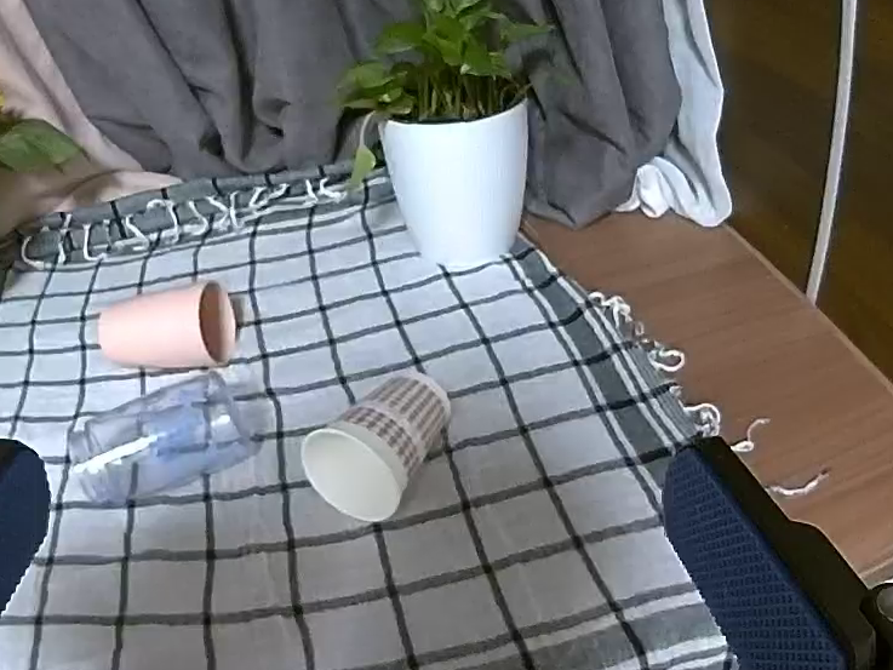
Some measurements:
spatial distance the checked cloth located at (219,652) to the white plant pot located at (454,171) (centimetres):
43
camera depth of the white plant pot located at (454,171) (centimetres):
64
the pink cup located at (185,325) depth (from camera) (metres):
0.59
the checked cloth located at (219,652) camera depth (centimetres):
38
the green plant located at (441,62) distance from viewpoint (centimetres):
63
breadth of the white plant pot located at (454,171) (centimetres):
12
